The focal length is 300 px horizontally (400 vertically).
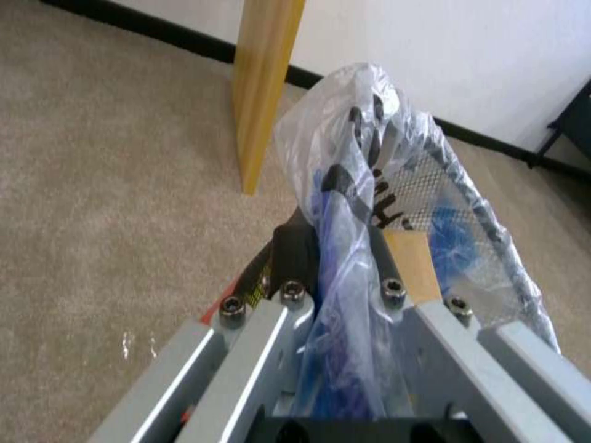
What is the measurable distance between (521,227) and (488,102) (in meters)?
0.454

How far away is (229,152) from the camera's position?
2.473 ft

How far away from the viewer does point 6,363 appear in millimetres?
373

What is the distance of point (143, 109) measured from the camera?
2.366 feet

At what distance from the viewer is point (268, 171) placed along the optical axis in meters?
0.768

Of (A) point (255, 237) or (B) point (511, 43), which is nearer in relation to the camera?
(A) point (255, 237)

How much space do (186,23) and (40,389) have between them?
0.811 metres

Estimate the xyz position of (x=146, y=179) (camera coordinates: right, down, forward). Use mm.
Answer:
(-304, -62, 609)

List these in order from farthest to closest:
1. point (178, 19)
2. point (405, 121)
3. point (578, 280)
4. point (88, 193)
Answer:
point (578, 280) > point (178, 19) > point (88, 193) > point (405, 121)

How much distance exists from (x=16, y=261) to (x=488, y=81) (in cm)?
157.2

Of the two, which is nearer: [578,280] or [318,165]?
[318,165]

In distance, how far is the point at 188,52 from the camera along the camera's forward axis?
36.80 inches

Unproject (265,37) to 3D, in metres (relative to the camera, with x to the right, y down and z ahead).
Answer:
(-0.061, -0.279, 0.605)

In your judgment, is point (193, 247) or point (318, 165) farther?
point (193, 247)

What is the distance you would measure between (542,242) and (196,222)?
1291 millimetres

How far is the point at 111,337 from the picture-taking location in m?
0.432

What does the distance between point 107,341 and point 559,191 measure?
79.41 inches

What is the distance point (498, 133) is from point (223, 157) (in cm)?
139.4

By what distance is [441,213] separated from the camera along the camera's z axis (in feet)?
0.673

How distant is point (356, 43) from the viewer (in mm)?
1054

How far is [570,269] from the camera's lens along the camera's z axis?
3.650 ft

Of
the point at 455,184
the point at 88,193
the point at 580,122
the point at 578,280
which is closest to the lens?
the point at 455,184

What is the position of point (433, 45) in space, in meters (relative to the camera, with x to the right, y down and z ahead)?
(0.524, -0.494, 1.121)
